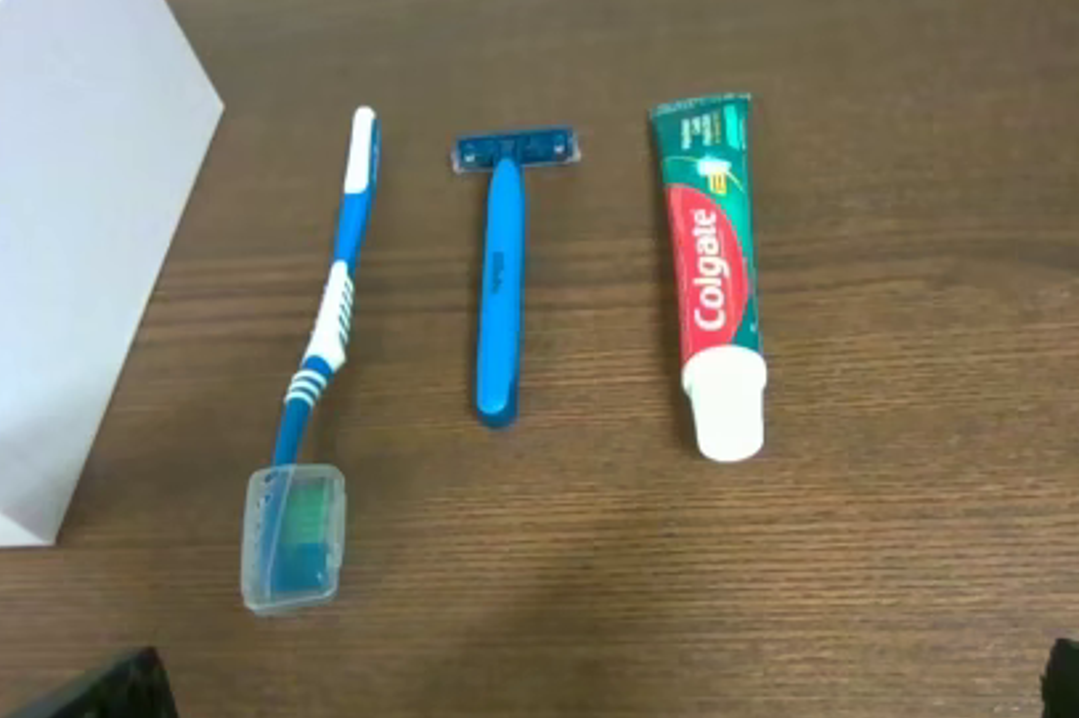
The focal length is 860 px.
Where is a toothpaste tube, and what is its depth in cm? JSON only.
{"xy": [695, 128], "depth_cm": 28.3}
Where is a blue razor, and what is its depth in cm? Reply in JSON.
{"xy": [497, 154], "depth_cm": 29.9}
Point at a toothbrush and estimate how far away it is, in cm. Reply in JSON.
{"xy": [324, 348], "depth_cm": 25.0}
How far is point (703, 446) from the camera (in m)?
0.22
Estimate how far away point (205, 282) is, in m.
0.29
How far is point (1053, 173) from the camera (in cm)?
26.8
